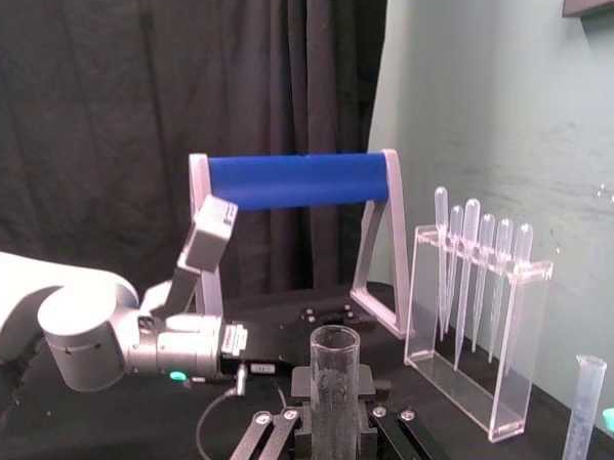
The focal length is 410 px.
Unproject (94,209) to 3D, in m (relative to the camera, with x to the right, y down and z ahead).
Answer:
(-0.607, -0.059, 1.150)

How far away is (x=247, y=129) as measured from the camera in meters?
1.09

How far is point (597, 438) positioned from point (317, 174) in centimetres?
43.9

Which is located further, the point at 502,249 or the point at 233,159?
the point at 233,159

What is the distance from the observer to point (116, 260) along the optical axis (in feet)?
3.91

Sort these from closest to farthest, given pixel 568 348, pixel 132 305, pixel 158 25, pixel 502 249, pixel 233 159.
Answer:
pixel 132 305, pixel 502 249, pixel 233 159, pixel 568 348, pixel 158 25

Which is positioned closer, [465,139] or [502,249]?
[502,249]

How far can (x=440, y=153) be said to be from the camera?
1.07 m

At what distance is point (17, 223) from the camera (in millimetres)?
1133

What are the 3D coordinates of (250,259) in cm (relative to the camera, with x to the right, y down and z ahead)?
(-15.8, 8.4, 113.2)

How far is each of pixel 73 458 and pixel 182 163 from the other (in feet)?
2.87

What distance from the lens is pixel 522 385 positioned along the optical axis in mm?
412

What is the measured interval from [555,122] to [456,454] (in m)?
0.63

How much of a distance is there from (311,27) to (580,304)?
75.0 centimetres

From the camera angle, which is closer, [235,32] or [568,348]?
[568,348]

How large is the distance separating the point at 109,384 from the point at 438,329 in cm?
41.9

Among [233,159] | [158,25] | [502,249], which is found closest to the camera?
[502,249]

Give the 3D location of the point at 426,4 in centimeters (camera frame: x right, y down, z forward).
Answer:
(31.8, -59.9, 107.3)

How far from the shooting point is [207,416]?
44.9 centimetres

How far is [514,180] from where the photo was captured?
0.85m

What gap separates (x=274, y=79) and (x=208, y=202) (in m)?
0.79

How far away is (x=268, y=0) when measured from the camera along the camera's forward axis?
0.98m

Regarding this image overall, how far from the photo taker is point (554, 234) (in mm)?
768
